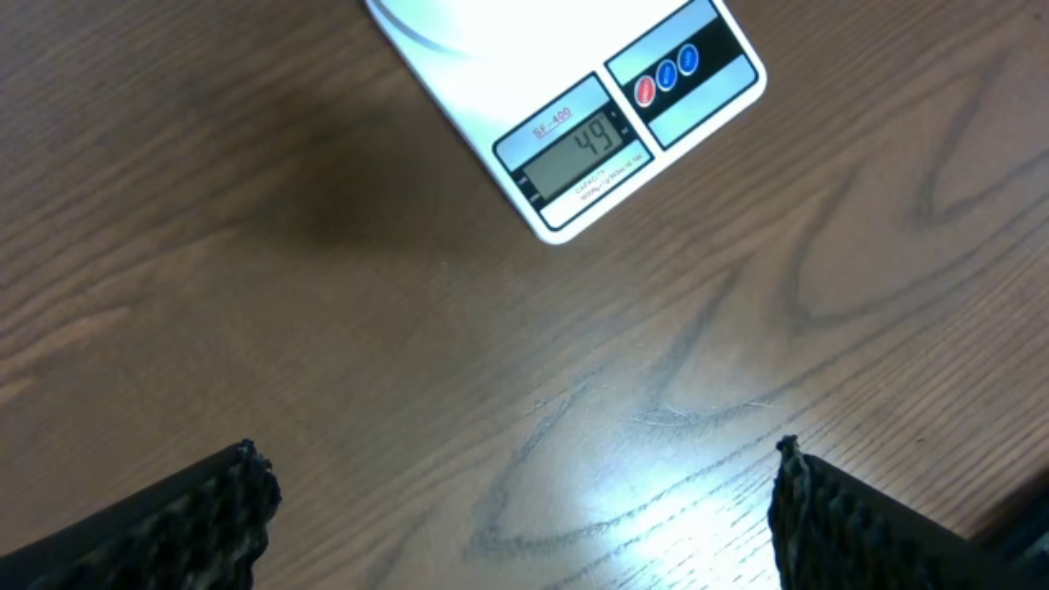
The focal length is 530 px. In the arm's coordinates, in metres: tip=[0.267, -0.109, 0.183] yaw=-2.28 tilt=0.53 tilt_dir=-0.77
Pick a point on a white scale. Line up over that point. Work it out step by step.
White scale: at (584, 87)
Going straight down, the gripper lands at: (512, 386)
Error right in the picture: about 0.034 m
Error up in the picture: about 0.153 m
Picture right, in the arm's axes = (cos(yaw), sin(yaw)) = (cos(-2.28), sin(-2.28)) = (-0.651, -0.759)
Picture up, in the arm's axes = (-sin(yaw), cos(yaw)) = (0.759, -0.651)
Move = error right * picture right + error up * picture up = 0.034 * (-0.651, -0.759) + 0.153 * (0.759, -0.651) = (0.094, -0.125) m
Goal = tip + move = (0.267, -0.109) + (0.094, -0.125) = (0.361, -0.234) m
Distance to move = sqrt(0.094^2 + (-0.125)^2) = 0.156 m
Lined up before the move (within 0.02 m)? 0.156 >= 0.02, so no
